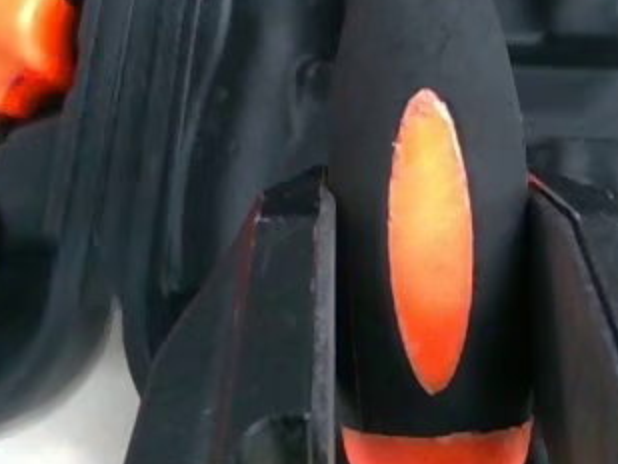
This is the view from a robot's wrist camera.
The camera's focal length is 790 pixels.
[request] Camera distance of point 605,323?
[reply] 6.2 centimetres
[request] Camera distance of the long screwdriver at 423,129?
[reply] 7.8 centimetres
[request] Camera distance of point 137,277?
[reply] 14.1 centimetres
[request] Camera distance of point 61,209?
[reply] 14.6 centimetres
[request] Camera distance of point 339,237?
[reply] 8.1 centimetres
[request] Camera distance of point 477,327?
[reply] 7.7 centimetres
